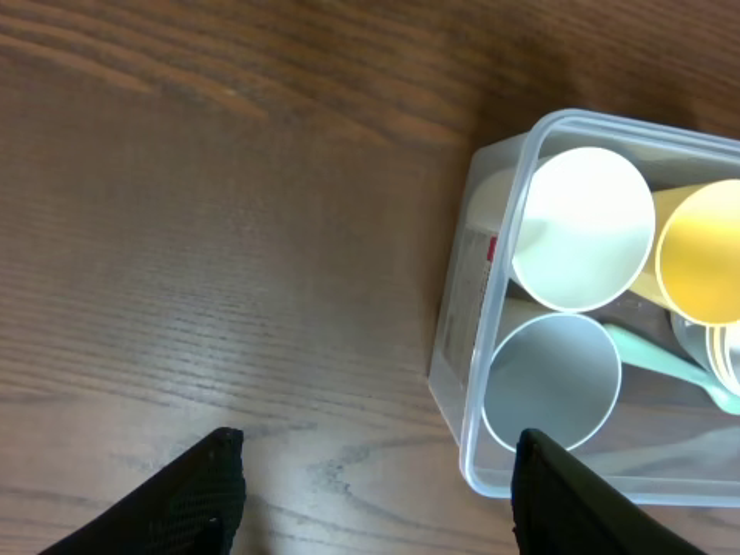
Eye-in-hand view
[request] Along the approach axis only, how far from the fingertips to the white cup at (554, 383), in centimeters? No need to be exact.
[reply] approximately 16 cm
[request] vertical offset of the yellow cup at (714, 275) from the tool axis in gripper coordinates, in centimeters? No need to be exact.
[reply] down: 5 cm
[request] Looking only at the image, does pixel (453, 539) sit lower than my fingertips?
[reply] yes
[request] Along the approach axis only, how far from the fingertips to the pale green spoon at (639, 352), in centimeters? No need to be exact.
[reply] approximately 22 cm
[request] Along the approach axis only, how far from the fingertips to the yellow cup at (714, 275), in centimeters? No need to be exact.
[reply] approximately 18 cm
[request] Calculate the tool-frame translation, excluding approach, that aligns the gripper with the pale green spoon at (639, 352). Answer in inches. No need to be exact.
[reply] right: 7 in, down: 5 in
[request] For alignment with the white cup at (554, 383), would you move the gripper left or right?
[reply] right
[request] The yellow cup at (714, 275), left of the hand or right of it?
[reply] right
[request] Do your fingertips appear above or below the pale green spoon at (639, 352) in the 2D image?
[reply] below
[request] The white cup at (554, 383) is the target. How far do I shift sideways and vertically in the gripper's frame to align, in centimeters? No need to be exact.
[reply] right: 11 cm, down: 11 cm
